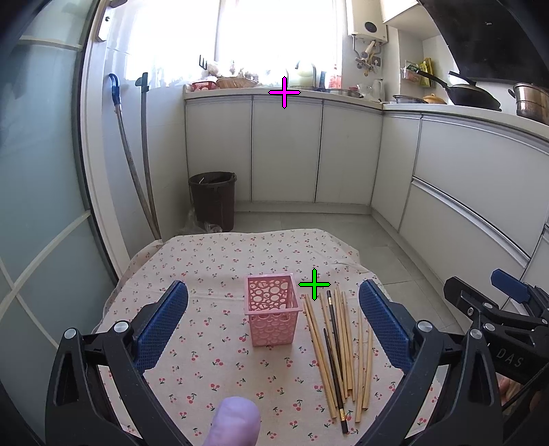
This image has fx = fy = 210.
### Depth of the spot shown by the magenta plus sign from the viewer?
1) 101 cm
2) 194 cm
1) 101 cm

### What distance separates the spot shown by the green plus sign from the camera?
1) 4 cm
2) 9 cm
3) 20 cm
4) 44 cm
4) 44 cm

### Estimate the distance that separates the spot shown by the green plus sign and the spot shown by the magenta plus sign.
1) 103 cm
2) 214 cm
1) 103 cm

